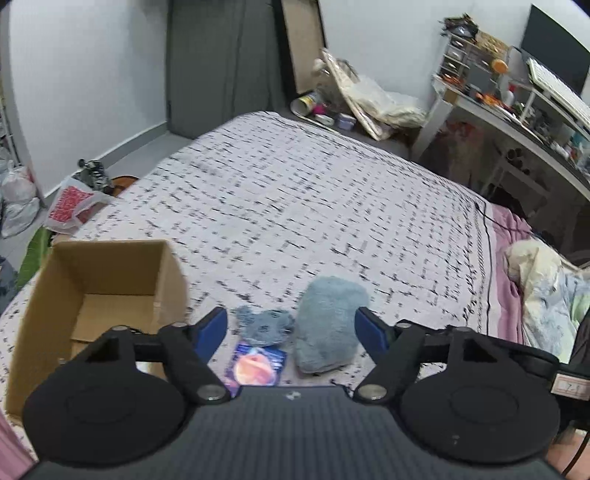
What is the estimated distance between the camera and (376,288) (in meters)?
0.35

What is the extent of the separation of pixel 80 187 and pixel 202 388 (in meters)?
1.24

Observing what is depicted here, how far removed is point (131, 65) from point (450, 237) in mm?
1567

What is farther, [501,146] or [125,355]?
[501,146]

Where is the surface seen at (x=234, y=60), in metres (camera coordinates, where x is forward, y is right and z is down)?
(1.105, -0.283, -0.912)

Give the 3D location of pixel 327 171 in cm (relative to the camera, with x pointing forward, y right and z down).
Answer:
(54.1, 7.1, -15.1)

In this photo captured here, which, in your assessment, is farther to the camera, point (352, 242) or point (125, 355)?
point (352, 242)

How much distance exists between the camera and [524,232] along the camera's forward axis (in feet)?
1.67

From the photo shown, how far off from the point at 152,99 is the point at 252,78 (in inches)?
25.58

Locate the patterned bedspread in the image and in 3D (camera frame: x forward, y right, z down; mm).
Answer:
[295,207], at (444, 5, -63)

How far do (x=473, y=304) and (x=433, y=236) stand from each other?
0.477 ft

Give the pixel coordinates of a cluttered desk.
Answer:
(516, 111)

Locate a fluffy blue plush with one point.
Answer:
(328, 329)

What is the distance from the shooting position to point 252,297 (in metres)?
0.33

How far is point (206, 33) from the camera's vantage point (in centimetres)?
103.9

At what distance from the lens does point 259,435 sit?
0.05 metres

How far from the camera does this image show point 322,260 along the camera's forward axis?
1.227ft

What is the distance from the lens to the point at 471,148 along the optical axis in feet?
2.60

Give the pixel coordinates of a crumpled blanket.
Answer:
(546, 288)

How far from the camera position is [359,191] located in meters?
0.51

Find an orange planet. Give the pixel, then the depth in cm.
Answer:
(256, 367), 24.5 cm

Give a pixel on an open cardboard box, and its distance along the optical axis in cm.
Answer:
[92,295], 28.2 cm

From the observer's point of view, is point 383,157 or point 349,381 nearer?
point 349,381
